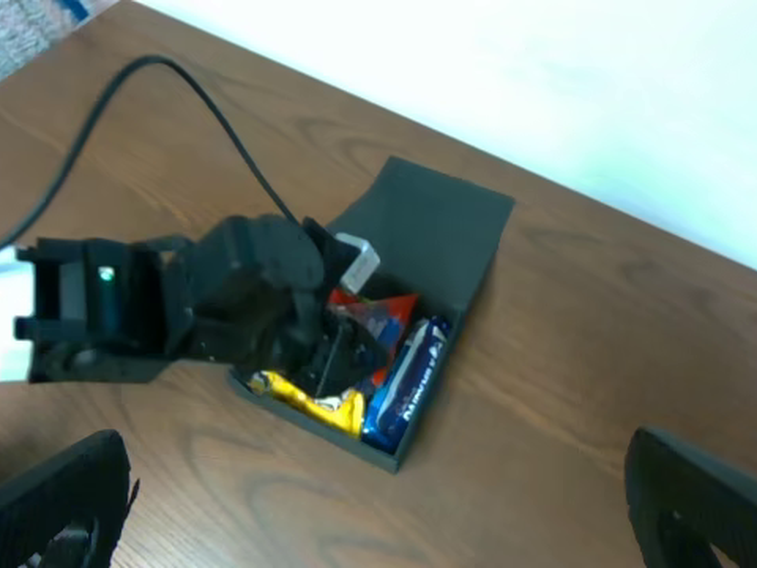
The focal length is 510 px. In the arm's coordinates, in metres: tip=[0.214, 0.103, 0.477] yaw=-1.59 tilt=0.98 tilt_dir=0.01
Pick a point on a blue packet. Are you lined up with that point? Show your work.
Blue packet: at (396, 399)
Where the gripper would land if lowered straight down: below the picture
Gap right in the picture: about 0.012 m
Gap up in the picture: about 0.154 m
Picture right, in the arm's axes = (cos(yaw), sin(yaw)) = (cos(-1.59), sin(-1.59)) = (-0.019, -1.000)
Picture up, in the arm's axes = (-sin(yaw), cos(yaw)) = (1.000, -0.019)
Move = gap right * picture right + gap up * picture up = 0.012 * (-0.019, -1.000) + 0.154 * (1.000, -0.019) = (0.154, -0.015) m
New position = tip + move = (0.214, 0.103) + (0.154, -0.015) = (0.368, 0.088) m
Length of the move = sqrt(0.154^2 + (-0.015)^2) = 0.155 m
Lined up (within 0.02 m)? 0.155 >= 0.02, so no
